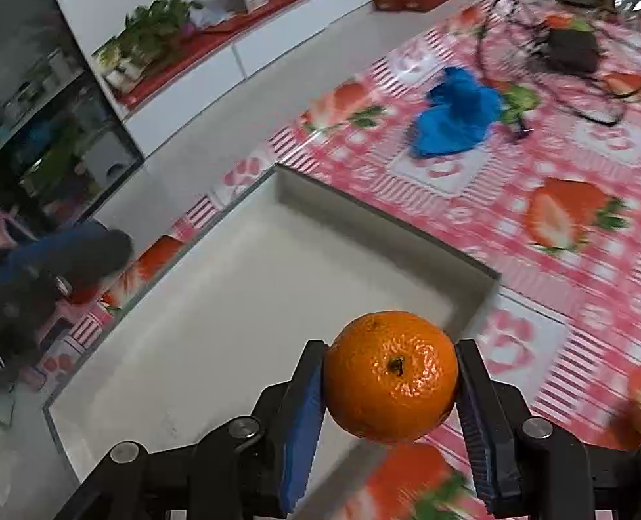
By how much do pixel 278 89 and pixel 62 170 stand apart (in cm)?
92.0

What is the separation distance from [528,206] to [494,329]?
10.8 centimetres

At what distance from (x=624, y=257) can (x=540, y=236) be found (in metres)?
0.066

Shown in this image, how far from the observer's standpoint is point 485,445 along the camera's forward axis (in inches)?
2.72

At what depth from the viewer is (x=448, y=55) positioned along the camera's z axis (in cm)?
42.9

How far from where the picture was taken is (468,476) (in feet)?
0.608

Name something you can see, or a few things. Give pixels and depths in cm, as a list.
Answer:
- table (617, 166): 27.0 cm
- orange (391, 376): 9.6 cm

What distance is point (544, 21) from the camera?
45.0 cm

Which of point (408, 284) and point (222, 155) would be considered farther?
point (222, 155)

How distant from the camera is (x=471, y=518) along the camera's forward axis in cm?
17.1

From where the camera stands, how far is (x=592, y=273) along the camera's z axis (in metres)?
0.228

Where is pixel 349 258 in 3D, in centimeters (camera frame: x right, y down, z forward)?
(2.0, -0.1, 29.1)

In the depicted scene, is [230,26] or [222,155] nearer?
[222,155]

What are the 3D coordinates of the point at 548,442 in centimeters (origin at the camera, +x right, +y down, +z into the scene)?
(4.2, 3.6, 6.3)

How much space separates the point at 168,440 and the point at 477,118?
1.173 feet

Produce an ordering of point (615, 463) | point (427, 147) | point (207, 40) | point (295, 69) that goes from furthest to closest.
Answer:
point (295, 69) → point (207, 40) → point (427, 147) → point (615, 463)

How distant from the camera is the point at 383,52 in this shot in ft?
5.157

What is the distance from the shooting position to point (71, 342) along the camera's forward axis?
0.943 ft
